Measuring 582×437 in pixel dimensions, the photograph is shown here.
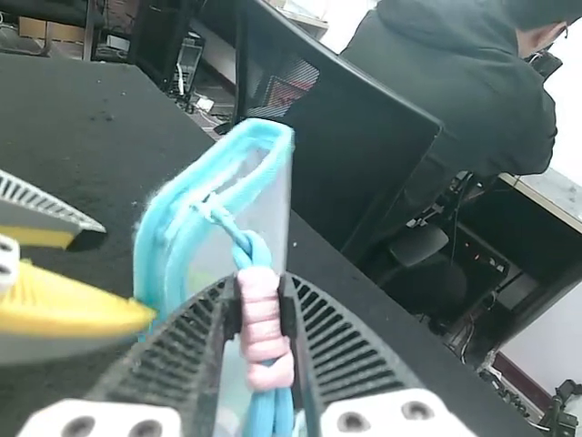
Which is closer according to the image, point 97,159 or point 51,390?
point 51,390

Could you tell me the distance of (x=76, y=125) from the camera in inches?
19.10

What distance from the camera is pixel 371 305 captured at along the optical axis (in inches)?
18.13

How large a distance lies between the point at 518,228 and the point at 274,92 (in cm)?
109.3

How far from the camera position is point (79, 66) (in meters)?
0.590

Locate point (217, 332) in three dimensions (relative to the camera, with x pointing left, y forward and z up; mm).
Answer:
(18, 106, -30)

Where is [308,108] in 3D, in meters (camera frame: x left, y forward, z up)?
(-0.040, 0.726, 0.186)

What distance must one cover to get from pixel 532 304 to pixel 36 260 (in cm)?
158.6

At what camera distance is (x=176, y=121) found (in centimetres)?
58.9

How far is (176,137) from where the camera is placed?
55.5 centimetres

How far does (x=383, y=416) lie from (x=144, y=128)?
527 mm

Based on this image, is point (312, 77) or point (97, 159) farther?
point (312, 77)

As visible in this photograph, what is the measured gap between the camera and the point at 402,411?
7.8cm

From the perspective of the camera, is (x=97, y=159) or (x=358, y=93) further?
(x=358, y=93)

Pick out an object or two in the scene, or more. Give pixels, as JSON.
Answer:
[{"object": "pouch", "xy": [264, 199]}]

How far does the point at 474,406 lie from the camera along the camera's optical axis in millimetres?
412

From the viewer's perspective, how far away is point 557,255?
1.385 metres

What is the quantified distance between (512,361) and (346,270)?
1527mm
